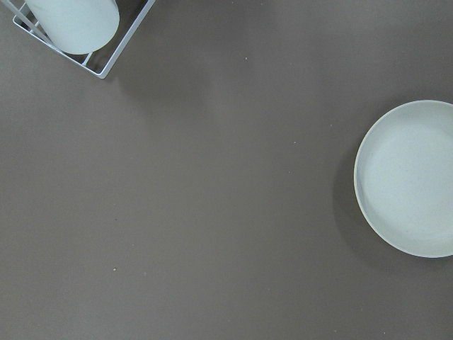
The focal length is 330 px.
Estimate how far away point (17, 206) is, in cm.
40.9
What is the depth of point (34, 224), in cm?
40.9
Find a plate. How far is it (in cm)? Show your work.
Position in the image: (403, 168)
Edge pixels: (403, 105), (403, 251)
Span in the image = 251 - 105 = 146 px
Actual span ≈ 18.6 cm
Distance from the camera = focal length × actual span / span in the image = 330 × 18.6 / 146 = 42.0 cm
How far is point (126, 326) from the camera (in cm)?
40.8
